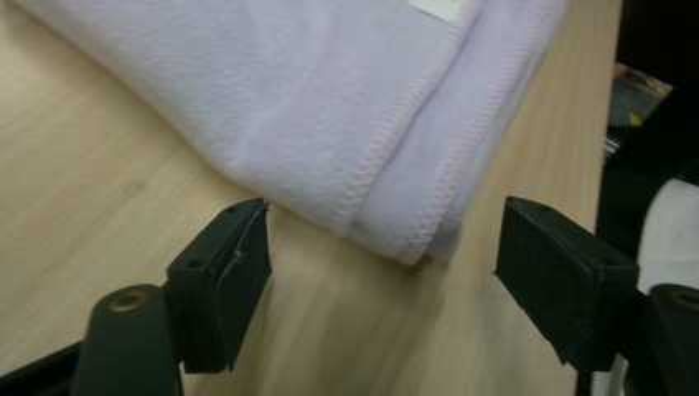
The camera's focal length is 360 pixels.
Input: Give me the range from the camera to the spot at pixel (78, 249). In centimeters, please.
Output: 10.3 cm.
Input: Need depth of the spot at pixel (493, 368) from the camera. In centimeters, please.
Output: 11.4 cm.
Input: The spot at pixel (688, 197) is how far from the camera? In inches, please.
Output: 8.6 in.
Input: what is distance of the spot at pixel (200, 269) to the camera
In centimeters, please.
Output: 6.2 cm.
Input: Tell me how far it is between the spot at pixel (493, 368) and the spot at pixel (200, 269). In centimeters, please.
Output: 9.9 cm.
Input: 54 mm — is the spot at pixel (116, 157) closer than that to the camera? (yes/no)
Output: No.
